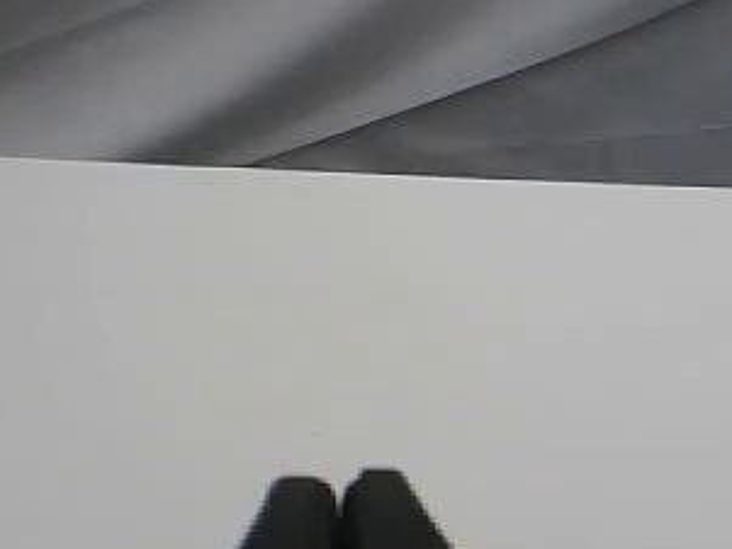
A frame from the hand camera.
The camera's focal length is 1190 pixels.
whether the surface at x=23, y=185 is farther from the viewer than the surface at x=553, y=173
Yes or no? -> no
Nearer to camera: the surface at x=98, y=20, or the surface at x=40, y=547? -> surface at x=40, y=547
Pick the farther one: the surface at x=599, y=30 or the surface at x=494, y=399. -> surface at x=599, y=30
Find out if the surface at x=59, y=93 is farther than 2.9 metres from the camera
Yes or no? -> no
How far is the surface at x=599, y=30 from the surface at x=23, y=185? (in m) Round it. -> 0.65
